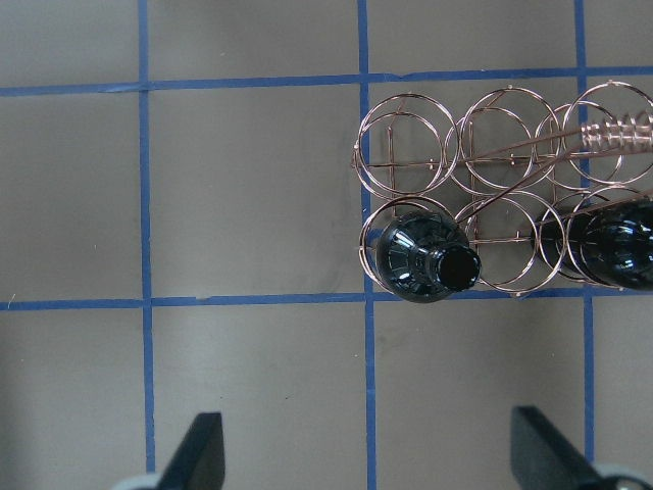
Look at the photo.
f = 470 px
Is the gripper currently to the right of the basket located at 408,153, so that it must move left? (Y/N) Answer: N
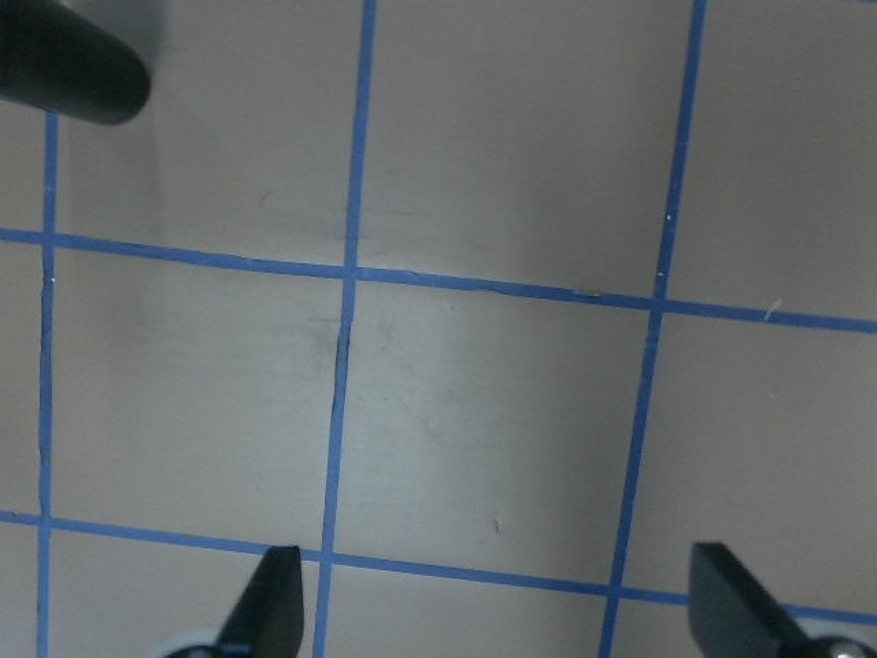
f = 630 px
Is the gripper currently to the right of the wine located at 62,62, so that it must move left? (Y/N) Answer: Y
